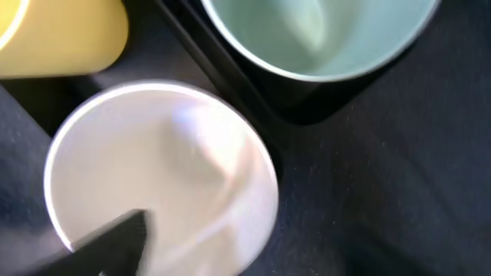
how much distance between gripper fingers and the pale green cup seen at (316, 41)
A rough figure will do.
12 cm

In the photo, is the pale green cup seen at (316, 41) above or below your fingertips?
above

